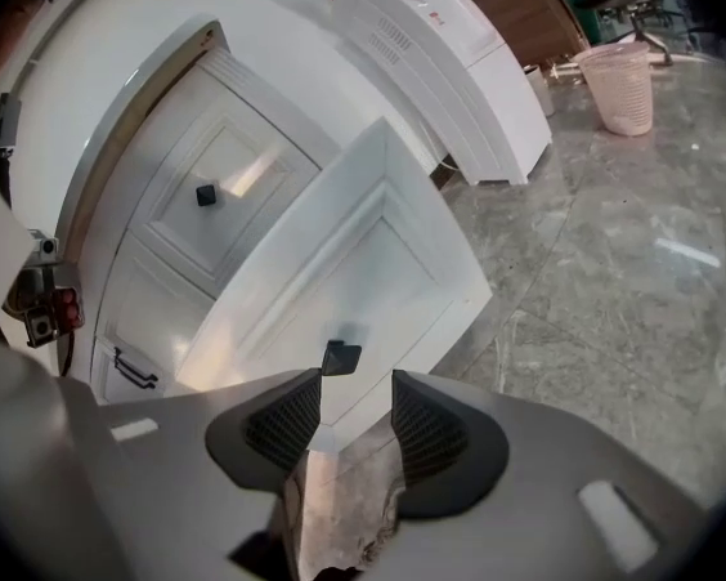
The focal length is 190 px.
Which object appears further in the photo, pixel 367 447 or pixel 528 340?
pixel 367 447

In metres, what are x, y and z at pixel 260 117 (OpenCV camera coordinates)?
(-0.160, -0.271, 0.217)

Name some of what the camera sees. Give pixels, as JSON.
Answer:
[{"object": "pink basket", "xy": [623, 85]}, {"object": "small black knob", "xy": [340, 357]}]

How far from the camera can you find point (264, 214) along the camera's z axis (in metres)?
0.28

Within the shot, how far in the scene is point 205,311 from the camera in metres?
0.29

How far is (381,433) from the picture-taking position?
1.373 feet

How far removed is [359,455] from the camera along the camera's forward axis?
413mm

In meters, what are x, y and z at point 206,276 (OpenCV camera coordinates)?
(-0.264, -0.020, 0.273)

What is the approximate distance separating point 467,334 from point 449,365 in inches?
3.26

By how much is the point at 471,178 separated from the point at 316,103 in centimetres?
70.2

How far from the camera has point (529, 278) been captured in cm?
37.6

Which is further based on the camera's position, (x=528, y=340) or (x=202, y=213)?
(x=528, y=340)

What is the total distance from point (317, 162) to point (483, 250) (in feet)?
1.64

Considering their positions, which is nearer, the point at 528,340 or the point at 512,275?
the point at 528,340

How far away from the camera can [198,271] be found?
0.27 meters

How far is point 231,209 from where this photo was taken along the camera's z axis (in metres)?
0.26

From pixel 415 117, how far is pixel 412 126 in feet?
0.17

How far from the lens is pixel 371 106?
0.62 meters
